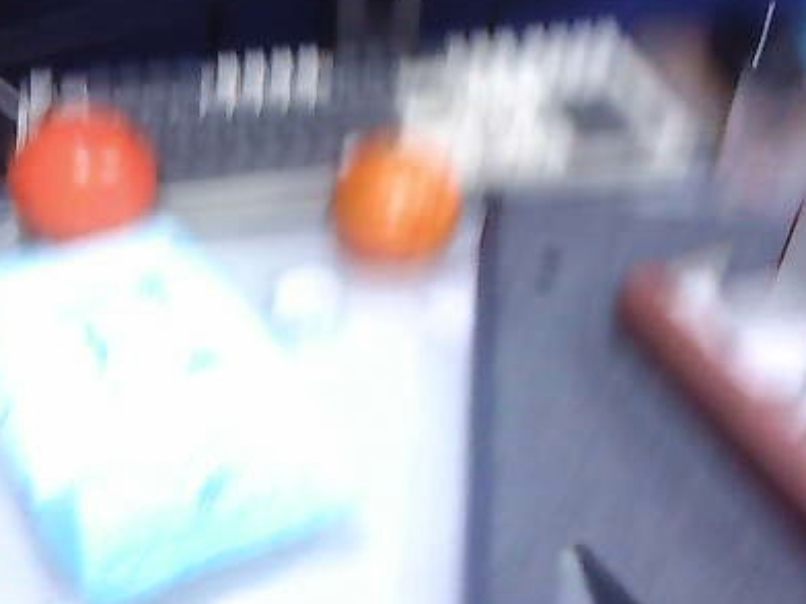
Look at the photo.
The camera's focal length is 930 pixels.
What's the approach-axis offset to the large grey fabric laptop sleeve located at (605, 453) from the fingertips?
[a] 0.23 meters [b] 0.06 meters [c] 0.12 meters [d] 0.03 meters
[a]
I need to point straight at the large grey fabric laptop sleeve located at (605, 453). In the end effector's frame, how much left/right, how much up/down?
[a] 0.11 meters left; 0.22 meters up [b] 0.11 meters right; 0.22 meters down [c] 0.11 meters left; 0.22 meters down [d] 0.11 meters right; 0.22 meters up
[b]
